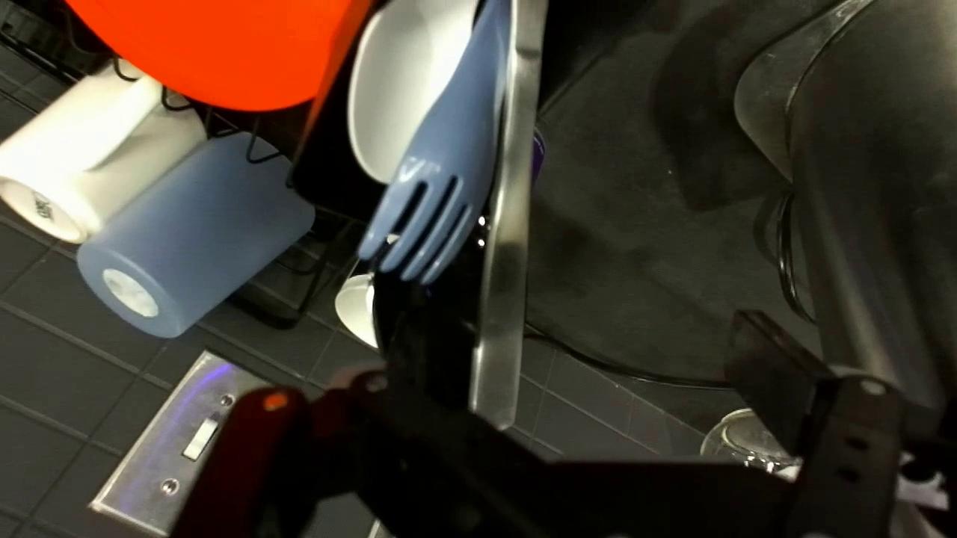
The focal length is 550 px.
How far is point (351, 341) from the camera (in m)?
0.443
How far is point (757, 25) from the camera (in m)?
0.264
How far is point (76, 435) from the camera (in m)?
0.339
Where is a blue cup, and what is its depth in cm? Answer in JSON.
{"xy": [194, 232], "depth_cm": 32.5}
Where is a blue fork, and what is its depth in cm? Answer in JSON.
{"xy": [448, 165], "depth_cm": 14.4}
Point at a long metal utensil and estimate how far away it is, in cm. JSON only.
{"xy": [508, 246], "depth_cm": 16.2}
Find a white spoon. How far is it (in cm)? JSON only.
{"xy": [397, 90], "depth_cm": 14.5}
